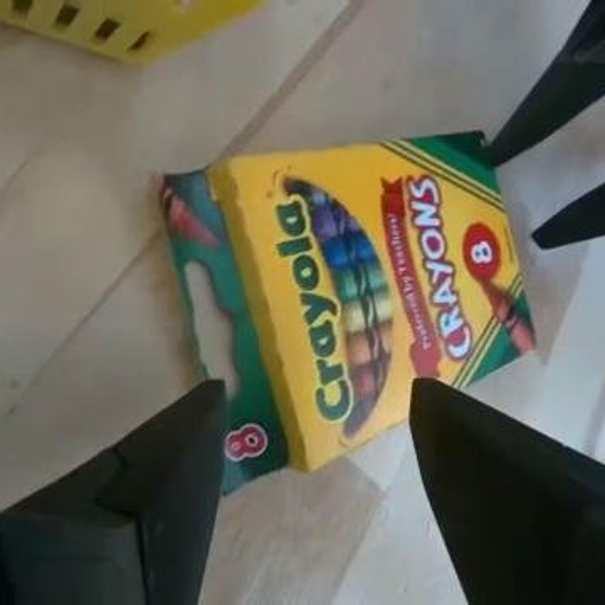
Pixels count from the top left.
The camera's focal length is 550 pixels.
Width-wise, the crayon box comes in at 0.07 m.
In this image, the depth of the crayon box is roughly 0.13 m.
